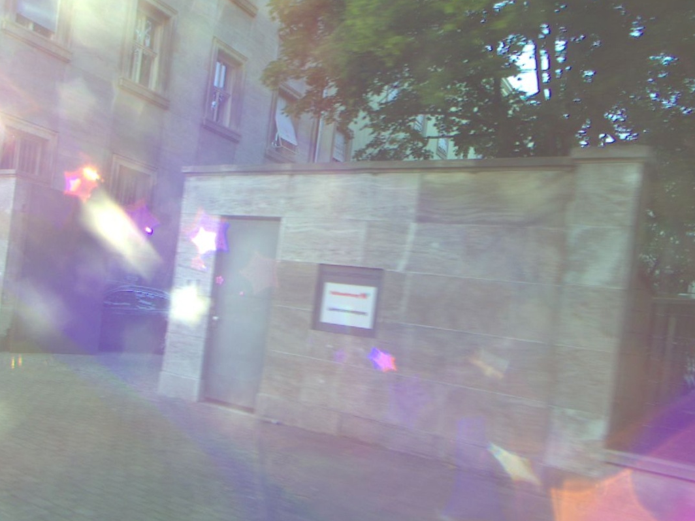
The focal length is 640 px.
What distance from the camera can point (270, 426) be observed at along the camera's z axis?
7.59m

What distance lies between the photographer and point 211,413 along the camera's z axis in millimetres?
7911

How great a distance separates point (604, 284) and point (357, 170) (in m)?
2.98

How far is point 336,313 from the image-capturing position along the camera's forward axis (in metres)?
7.77

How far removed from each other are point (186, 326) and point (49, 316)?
440 centimetres

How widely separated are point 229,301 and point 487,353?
3474 millimetres

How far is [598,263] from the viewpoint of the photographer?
6.22 meters

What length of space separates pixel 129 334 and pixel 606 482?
10.6m

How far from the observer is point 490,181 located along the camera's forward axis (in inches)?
278

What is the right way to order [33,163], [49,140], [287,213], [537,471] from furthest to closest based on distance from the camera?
[33,163], [49,140], [287,213], [537,471]

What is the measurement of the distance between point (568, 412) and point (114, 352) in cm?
1069

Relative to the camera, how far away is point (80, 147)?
49.5 ft

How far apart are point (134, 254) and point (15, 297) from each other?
577 centimetres

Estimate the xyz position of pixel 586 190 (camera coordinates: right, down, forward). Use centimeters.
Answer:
(218, -60, 637)

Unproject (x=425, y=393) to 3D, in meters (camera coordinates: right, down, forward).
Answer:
(0.83, 1.39, 7.05)

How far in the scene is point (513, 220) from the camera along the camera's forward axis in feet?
22.6

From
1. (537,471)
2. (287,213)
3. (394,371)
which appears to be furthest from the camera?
(287,213)

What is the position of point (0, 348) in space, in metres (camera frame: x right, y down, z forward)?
(-6.19, 1.50, 10.75)

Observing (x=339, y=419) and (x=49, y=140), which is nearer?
(x=339, y=419)

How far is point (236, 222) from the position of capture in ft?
28.3

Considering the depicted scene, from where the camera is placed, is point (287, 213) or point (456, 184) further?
point (287, 213)

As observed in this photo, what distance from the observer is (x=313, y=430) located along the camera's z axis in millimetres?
7544

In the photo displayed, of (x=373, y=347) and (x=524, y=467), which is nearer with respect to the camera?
(x=524, y=467)
